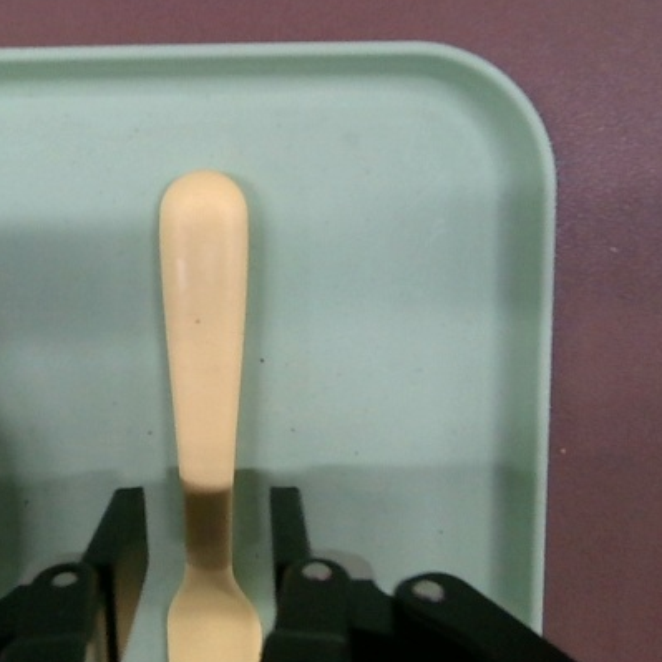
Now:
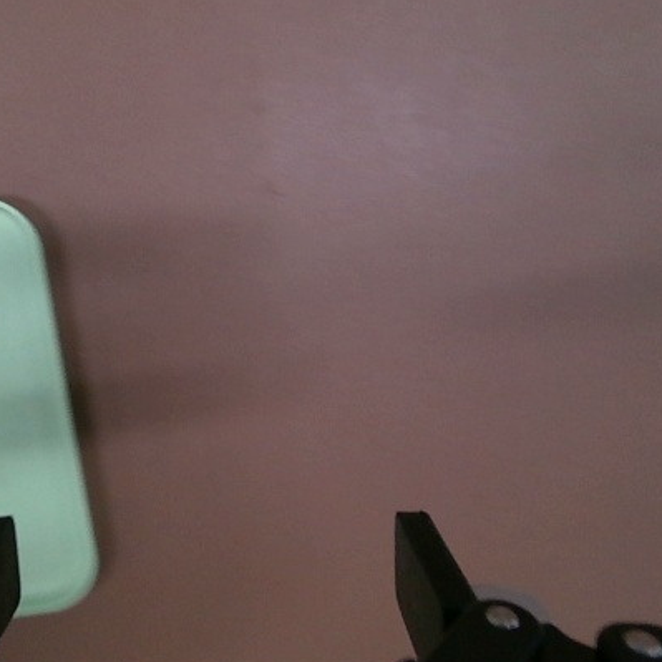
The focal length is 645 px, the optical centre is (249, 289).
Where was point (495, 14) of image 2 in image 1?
out of view
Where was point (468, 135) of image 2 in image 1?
out of view
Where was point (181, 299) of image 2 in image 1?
out of view
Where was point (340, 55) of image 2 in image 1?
out of view
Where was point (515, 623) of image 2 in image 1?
on the gripper
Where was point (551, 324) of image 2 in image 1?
out of view
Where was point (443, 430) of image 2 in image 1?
out of view
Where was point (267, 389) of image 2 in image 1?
out of view
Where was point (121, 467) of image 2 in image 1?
out of view
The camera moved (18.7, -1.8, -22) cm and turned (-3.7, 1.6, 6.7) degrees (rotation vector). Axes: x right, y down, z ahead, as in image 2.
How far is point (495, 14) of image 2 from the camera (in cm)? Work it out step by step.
In image 1: out of view, so can't triangulate
Estimated depth ≈ 37.4 cm
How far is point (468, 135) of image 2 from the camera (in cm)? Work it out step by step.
In image 1: out of view, so can't triangulate
Estimated depth ≈ 38.4 cm
